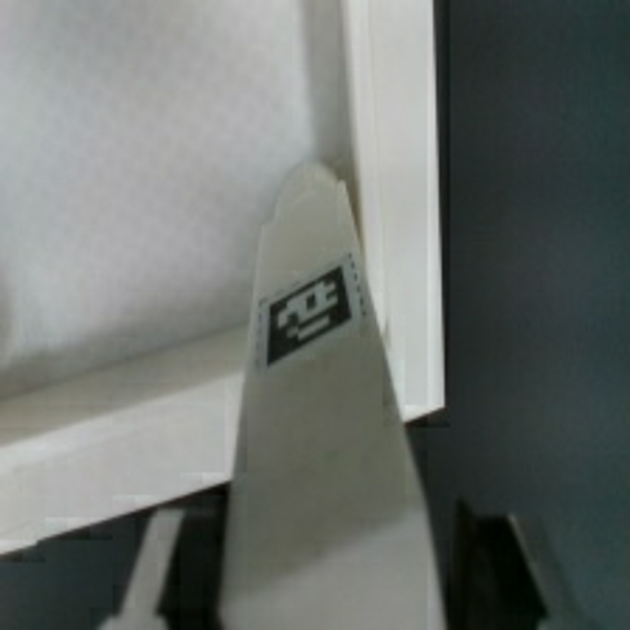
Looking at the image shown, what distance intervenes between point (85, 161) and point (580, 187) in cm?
20.8

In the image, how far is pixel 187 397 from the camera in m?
0.179

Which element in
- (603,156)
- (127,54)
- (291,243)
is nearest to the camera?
(291,243)

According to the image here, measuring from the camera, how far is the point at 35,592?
230 mm

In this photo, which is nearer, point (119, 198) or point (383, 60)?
point (383, 60)

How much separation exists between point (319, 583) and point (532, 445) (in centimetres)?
19.4

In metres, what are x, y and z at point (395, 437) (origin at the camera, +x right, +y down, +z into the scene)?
(0.013, 0.012, 0.074)

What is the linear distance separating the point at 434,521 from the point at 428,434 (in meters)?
0.032

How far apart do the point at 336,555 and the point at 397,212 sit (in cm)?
11.2

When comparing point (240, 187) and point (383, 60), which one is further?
point (240, 187)

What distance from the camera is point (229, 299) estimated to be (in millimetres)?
196

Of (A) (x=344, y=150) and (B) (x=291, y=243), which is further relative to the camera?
(A) (x=344, y=150)

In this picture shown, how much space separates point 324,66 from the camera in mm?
176

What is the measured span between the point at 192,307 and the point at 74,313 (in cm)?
5.0

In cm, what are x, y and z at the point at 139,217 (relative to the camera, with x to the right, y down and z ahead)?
(-7.5, -2.2, 18.6)

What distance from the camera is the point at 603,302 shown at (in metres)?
0.209

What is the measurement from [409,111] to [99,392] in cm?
14.2

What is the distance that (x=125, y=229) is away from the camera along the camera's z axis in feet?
0.612

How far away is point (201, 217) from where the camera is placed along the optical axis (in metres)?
0.187

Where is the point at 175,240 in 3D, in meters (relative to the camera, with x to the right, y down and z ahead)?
(-0.061, -0.017, 0.189)

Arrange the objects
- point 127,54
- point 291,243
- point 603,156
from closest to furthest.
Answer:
point 291,243
point 127,54
point 603,156

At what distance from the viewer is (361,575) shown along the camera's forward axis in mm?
66

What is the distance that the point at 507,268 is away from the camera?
7.95 inches
